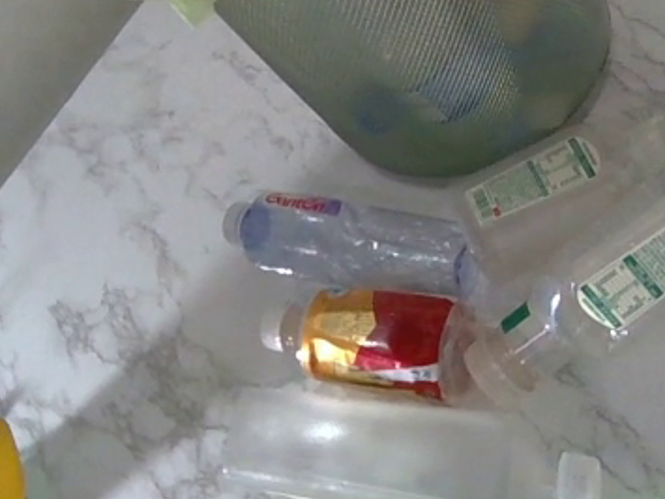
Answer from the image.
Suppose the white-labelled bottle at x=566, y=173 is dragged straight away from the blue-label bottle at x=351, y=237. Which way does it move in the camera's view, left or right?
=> right
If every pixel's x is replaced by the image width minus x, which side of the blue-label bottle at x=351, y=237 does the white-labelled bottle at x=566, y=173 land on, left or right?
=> left
